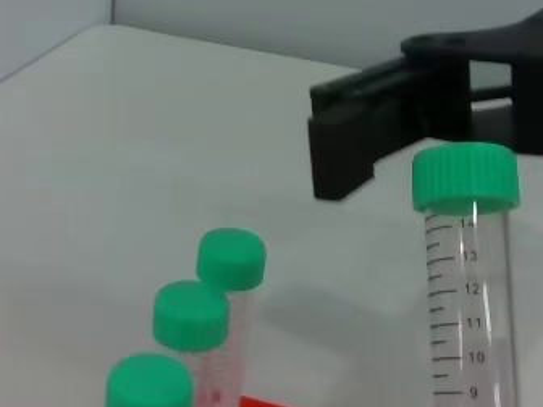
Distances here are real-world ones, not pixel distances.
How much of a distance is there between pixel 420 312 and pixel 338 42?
38.2 centimetres

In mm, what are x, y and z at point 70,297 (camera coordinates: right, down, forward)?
(-95, 45, 466)

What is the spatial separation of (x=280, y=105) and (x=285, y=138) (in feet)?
0.202

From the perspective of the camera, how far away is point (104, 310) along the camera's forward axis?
0.461 m

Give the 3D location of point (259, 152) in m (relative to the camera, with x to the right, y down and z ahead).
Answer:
(-0.008, -0.034, 0.646)

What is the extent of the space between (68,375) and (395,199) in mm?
261

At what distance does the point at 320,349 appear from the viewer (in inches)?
18.00

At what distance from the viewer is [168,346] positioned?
262 mm

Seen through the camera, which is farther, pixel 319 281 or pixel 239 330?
pixel 319 281

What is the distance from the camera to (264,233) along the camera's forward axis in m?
0.548

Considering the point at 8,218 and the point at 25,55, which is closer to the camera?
the point at 8,218

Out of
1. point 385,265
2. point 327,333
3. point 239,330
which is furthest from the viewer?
point 385,265

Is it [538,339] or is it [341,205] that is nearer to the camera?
[538,339]

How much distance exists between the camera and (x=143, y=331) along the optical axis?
450 mm

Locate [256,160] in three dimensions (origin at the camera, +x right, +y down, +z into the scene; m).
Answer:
(-0.010, -0.028, 0.632)

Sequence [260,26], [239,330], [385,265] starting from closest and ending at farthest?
[239,330]
[385,265]
[260,26]

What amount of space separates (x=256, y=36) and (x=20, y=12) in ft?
0.732

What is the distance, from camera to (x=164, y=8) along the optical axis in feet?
2.771

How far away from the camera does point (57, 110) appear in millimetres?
664

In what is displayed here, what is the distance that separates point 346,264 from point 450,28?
13.53 inches

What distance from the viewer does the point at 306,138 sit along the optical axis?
676mm

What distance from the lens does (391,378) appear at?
444 mm

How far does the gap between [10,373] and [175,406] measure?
7.97 inches
